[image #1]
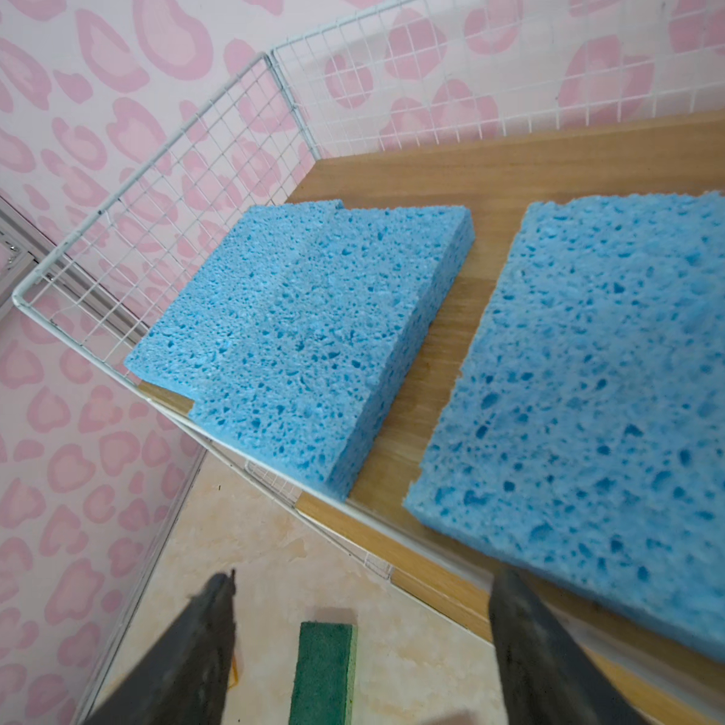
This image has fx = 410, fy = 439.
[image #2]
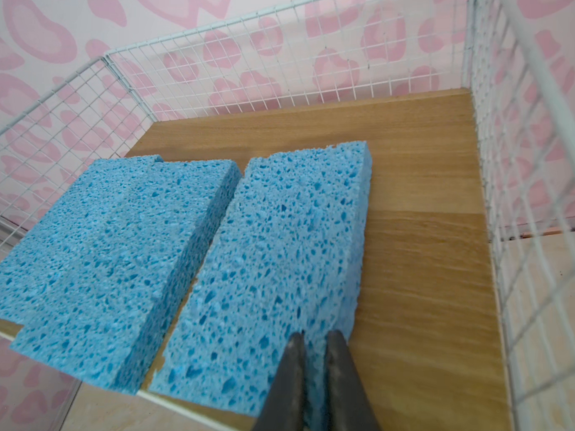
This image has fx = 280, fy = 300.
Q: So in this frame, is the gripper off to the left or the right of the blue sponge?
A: right
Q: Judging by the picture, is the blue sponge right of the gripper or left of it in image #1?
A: right
